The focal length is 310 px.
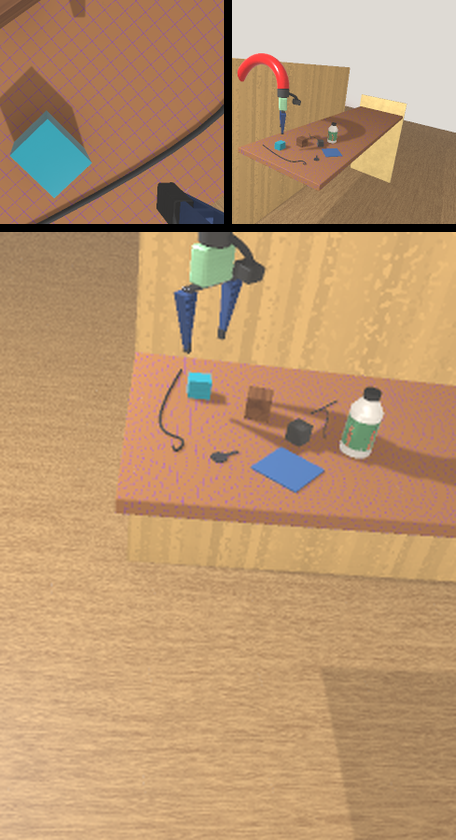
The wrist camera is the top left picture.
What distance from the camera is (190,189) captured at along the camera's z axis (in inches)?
10.98

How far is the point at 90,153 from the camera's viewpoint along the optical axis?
254 mm

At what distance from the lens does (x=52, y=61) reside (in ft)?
0.773

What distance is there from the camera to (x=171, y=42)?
254mm
